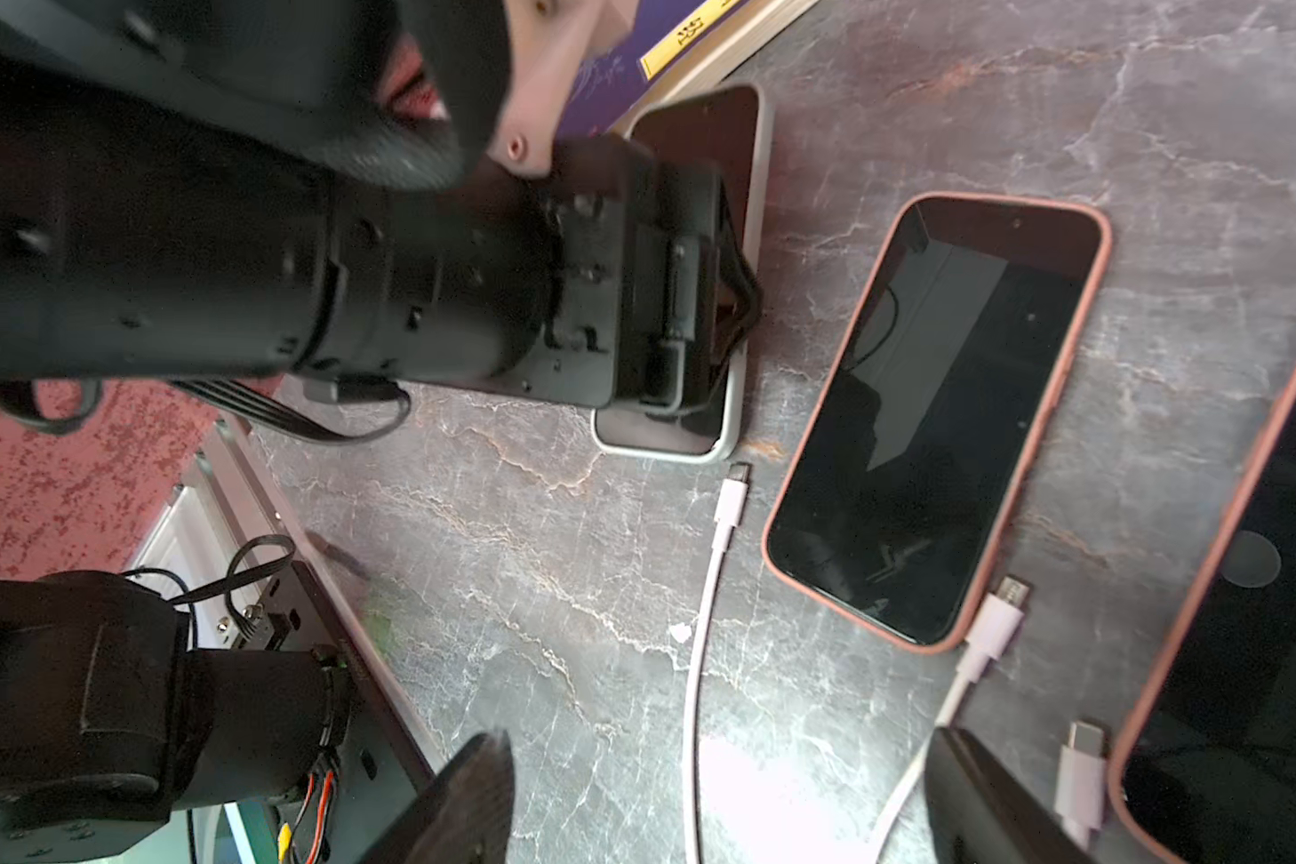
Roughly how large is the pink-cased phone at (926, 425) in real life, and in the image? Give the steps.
Real span: about 15.0 cm
Endpoints: (854, 618), (1011, 200)
Span in pixels = sqrt((1011 - 854)^2 + (618 - 200)^2) = 447 px
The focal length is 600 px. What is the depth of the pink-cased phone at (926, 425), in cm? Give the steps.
Distance = focal length * real span / span in pixels = 600 * 15.0 / 447 = 20.1 cm
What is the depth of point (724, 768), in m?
0.211
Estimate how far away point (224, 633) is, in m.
0.386
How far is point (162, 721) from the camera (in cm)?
22.8
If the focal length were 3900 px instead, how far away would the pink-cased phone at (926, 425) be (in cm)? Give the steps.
Distance = focal length * real span / span in pixels = 3900 * 15.0 / 447 = 130.9 cm
